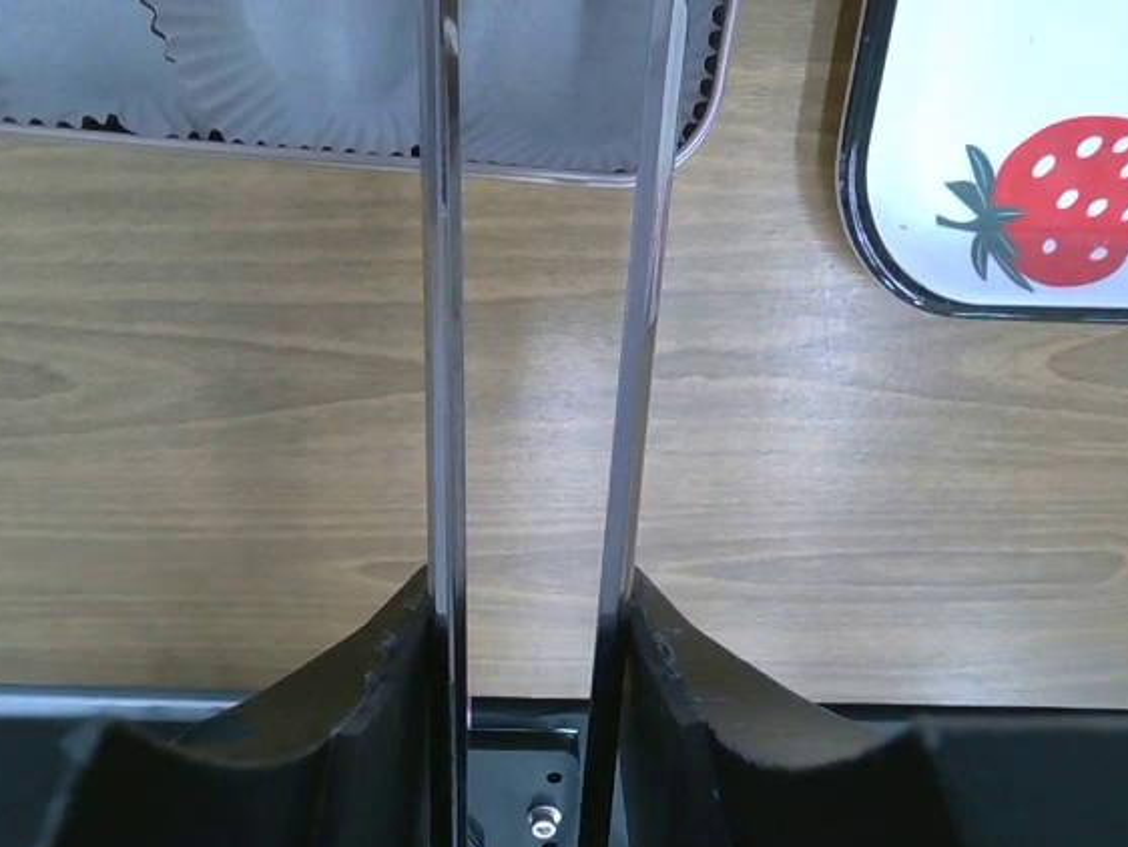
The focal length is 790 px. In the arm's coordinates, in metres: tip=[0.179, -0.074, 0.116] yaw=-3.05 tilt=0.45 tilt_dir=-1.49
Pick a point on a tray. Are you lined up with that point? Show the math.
Tray: at (1006, 151)
Going straight down, the gripper lands at: (530, 399)
Offset right in the image ≈ 0.131 m
Offset up in the image ≈ 0.071 m
Image right, in the arm's axes = (cos(yaw), sin(yaw)) = (cos(-3.05), sin(-3.05)) = (-0.996, -0.091)
Image up, in the arm's axes = (-sin(yaw), cos(yaw)) = (0.091, -0.996)
Move = offset right × image right + offset up × image up = 0.131 × (-0.996, -0.091) + 0.071 × (0.091, -0.996) = (-0.124, -0.083) m
Target = tip + move = (0.179, -0.074) + (-0.124, -0.083) = (0.055, -0.157) m
Distance to move = √((-0.124)² + (-0.083)²) = 0.149 m
Lined up (within 0.02 m)? 0.149 ≥ 0.02, so no
